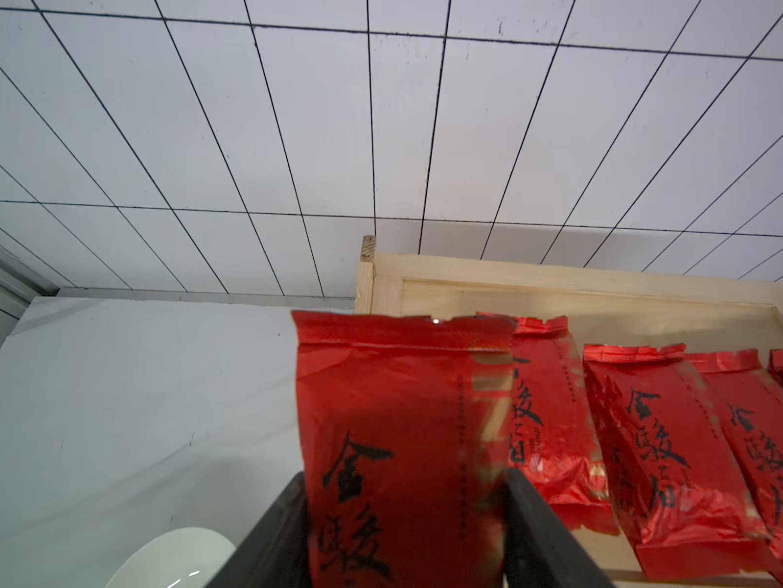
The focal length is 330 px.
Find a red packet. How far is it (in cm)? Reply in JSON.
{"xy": [403, 384], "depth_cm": 6.7}
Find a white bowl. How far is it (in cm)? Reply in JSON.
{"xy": [181, 560], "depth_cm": 28.3}
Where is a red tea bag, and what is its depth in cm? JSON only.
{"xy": [553, 439], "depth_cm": 14.5}
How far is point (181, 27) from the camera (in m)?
0.226
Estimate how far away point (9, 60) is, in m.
0.244
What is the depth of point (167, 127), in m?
0.285
